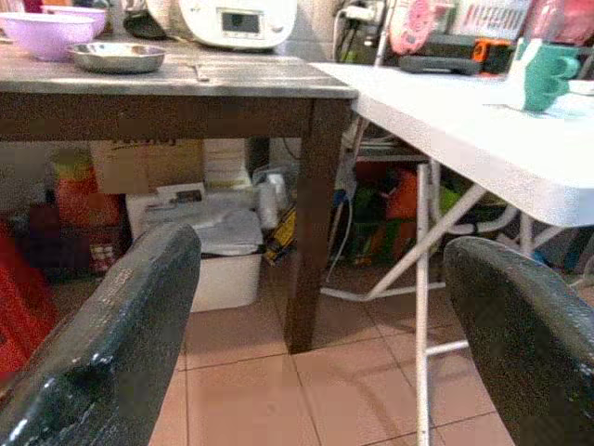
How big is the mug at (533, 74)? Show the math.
True size ≈ 8.6 cm
Edge pixels: (509, 69), (568, 83)
Size in the image = √((568 − 509)² + (83 − 69)²) = 61 px
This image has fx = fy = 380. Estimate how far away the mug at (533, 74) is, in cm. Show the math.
Depth = focal length × true size ÷ size in the image = 380 × 8.6 ÷ 61 = 53.6 cm
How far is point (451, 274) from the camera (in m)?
0.101
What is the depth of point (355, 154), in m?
1.101
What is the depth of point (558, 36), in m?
1.093
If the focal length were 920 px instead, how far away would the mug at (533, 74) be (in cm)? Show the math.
Depth = focal length × true size ÷ size in the image = 920 × 8.6 ÷ 61 = 129.7 cm
